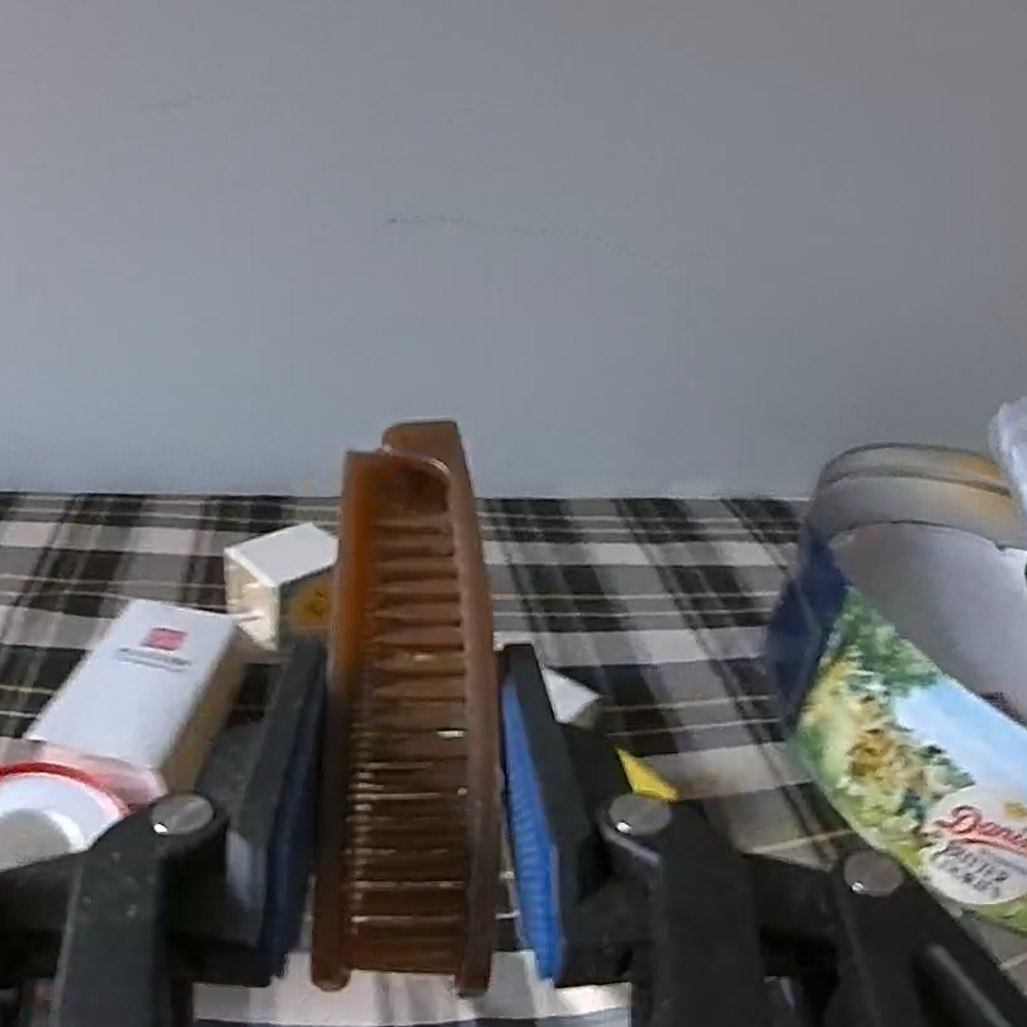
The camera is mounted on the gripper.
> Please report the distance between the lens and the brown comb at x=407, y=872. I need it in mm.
97 mm
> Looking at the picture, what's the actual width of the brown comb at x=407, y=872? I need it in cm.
2.5 cm
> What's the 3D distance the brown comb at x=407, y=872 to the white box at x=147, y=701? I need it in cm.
13.3 cm
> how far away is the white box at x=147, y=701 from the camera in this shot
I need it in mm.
207 mm
